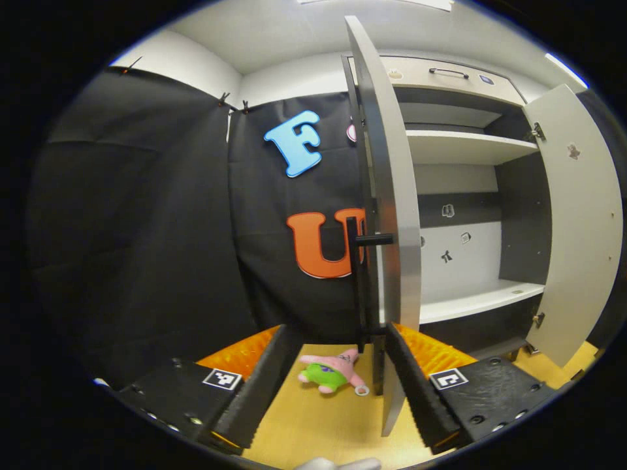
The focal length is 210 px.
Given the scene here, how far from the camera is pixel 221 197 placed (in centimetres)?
80.1

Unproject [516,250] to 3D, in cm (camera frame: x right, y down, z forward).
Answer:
(58.4, 5.1, 39.1)

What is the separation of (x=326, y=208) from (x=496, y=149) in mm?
598

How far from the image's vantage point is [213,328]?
678 millimetres

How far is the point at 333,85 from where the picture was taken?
0.728 meters

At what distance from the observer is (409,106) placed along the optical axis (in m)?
0.394

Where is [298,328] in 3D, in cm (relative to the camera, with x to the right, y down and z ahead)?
(-7.6, 44.9, 81.2)

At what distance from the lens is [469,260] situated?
50.8cm

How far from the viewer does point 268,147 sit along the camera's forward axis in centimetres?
78.4

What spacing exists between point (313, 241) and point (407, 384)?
707 millimetres

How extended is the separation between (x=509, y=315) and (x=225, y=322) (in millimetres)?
1029

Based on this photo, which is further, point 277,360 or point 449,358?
point 277,360

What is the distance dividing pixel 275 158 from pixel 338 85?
499 millimetres

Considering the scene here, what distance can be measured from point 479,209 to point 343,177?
49.3 cm

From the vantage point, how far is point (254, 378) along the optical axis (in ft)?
0.229

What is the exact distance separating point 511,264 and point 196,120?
51.95 inches

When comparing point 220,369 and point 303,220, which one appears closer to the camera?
point 220,369

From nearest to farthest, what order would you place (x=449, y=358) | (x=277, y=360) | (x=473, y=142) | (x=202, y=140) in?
1. (x=449, y=358)
2. (x=277, y=360)
3. (x=473, y=142)
4. (x=202, y=140)

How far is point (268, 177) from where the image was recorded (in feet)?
2.588

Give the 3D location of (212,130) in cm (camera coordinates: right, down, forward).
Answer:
(-46.2, -51.5, 73.9)

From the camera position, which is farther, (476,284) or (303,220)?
(303,220)

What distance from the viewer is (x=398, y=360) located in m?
0.095

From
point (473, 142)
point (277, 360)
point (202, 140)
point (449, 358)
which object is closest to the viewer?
point (449, 358)
